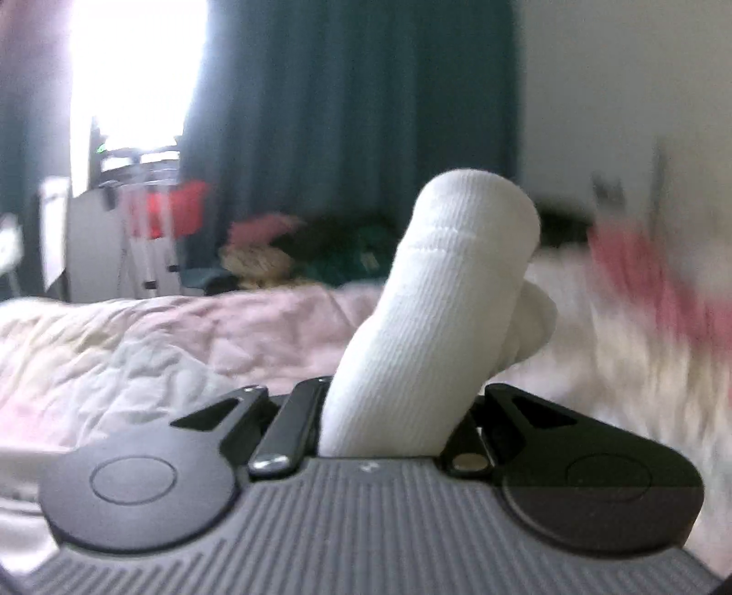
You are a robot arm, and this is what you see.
What is the distance between the camera and point [255, 126]? Reply in plain English.
That's 1.32m.
What is the distance between the camera and point [319, 90]? Reply in plain English.
That's 1.35m.
What is the distance between the camera and point [367, 139]? Reply in plain English.
That's 1.48m.
What is the distance between the camera and point [344, 79]? Reply in plain English.
That's 1.36m.
